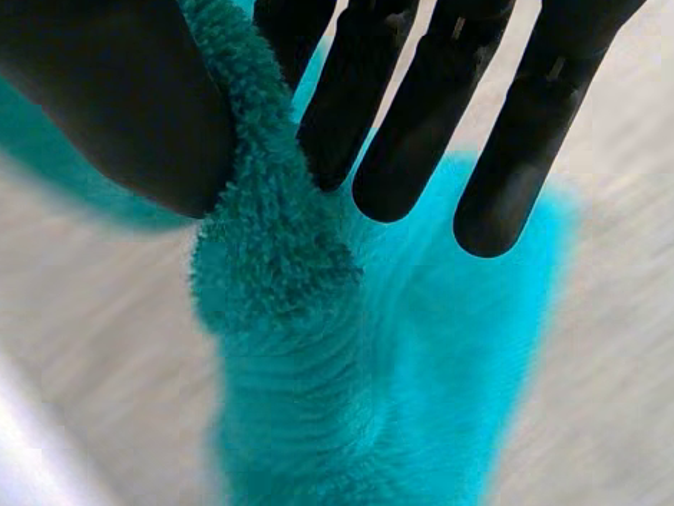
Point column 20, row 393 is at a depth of 22.4 inches.
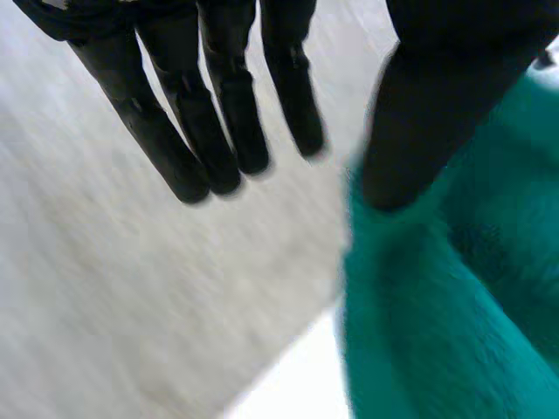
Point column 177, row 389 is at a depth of 26.0 inches.
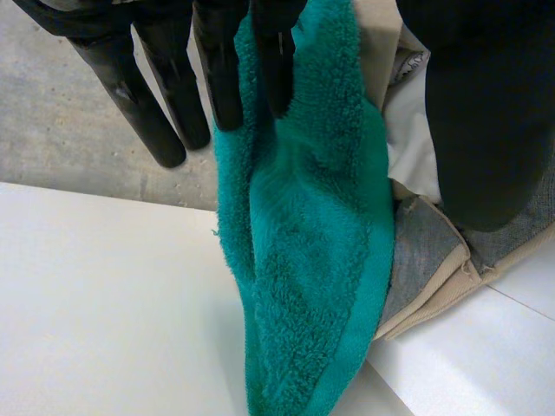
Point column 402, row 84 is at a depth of 6.1 inches.
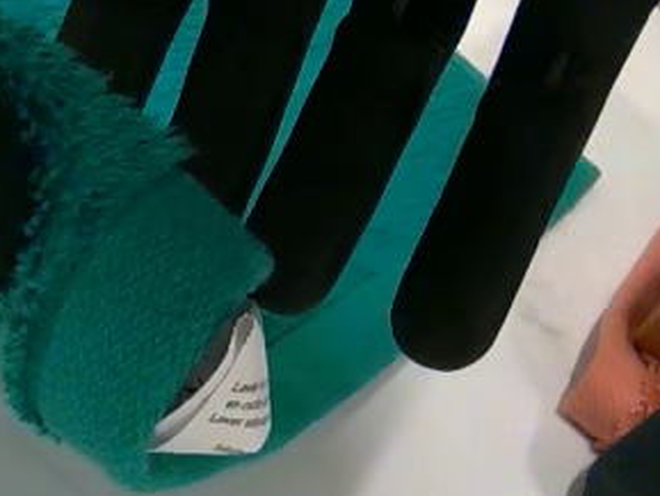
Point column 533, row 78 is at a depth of 4.9 inches.
